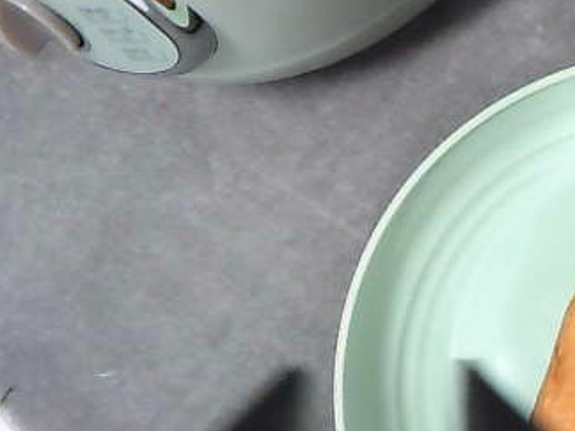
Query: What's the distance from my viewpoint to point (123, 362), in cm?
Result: About 33.8 cm
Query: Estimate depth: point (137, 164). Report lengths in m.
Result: About 0.367 m
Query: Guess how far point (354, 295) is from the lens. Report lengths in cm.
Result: About 26.5 cm
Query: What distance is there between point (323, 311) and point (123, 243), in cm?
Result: About 10.4 cm
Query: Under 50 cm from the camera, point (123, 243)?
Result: Yes
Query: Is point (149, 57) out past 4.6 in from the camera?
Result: Yes
